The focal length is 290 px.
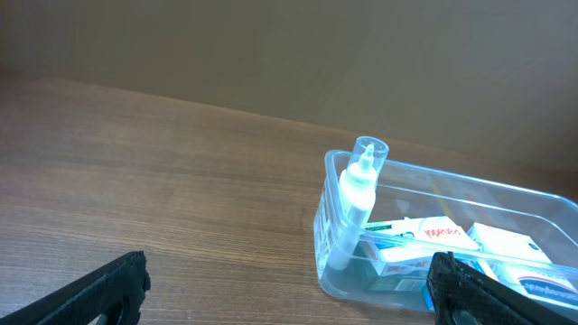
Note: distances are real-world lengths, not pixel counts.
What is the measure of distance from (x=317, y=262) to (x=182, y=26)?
1.509 feet

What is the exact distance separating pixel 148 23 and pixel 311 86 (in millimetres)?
315

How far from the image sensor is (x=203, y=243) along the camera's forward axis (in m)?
0.307

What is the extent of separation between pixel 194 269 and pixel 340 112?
446 millimetres

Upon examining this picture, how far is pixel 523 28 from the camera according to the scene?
1.743 feet

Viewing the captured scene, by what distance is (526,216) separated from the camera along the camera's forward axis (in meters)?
0.369

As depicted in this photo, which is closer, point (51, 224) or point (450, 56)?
point (51, 224)

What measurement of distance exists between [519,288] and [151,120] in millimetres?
548

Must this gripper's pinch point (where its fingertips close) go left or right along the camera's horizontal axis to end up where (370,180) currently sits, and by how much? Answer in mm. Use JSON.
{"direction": "right", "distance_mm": 74}

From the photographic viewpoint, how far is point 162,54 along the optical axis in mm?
543

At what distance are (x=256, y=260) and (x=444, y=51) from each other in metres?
0.517

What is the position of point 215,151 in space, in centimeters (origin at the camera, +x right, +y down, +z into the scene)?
(-11.6, -1.9, 45.6)

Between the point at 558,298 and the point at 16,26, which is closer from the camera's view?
the point at 558,298

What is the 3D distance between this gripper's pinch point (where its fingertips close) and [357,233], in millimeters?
161

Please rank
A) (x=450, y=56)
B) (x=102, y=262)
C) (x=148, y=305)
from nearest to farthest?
(x=148, y=305)
(x=102, y=262)
(x=450, y=56)

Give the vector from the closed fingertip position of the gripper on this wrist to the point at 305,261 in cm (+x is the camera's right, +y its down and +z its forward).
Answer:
(1.8, 7.2, 22.2)

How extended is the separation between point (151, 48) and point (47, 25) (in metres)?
0.175

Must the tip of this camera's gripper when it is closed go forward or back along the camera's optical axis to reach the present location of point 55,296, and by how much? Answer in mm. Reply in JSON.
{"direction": "back", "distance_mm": 31}

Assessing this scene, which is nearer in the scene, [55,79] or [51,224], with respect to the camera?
[51,224]

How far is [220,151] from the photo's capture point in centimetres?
46.0

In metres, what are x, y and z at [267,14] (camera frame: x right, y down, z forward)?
(-0.039, -0.259, 0.510)

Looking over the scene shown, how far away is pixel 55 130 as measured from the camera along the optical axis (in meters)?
0.413

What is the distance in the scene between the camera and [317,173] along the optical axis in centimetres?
46.6

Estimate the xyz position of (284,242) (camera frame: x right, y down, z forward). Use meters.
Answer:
(-0.007, 0.090, 0.333)

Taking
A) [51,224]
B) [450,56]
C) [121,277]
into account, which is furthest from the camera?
[450,56]

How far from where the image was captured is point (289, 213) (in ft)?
1.232

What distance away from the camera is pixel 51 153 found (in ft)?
1.216
